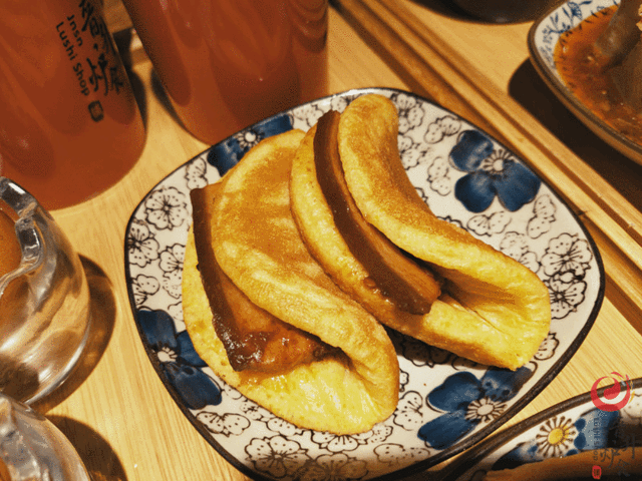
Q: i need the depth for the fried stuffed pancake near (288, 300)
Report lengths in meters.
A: 0.193 m
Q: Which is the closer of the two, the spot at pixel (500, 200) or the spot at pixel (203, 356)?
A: the spot at pixel (203, 356)
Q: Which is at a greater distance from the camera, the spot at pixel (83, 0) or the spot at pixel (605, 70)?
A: the spot at pixel (605, 70)
